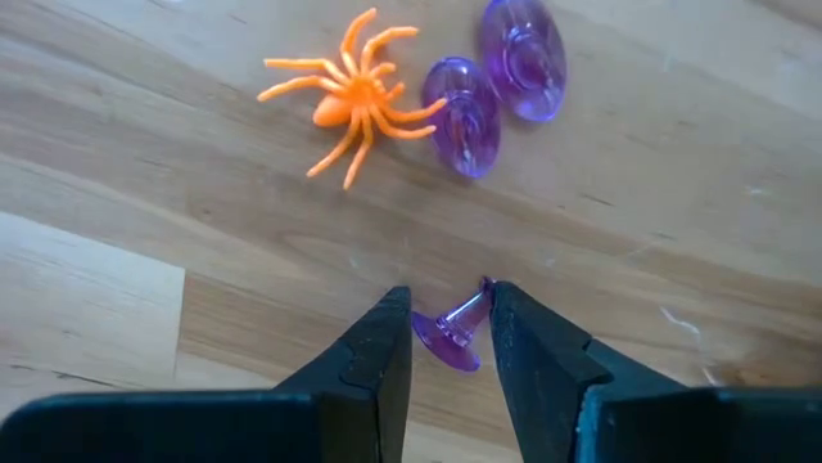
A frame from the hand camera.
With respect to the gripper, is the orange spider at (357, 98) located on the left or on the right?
left

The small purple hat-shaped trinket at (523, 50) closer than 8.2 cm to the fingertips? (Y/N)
Y

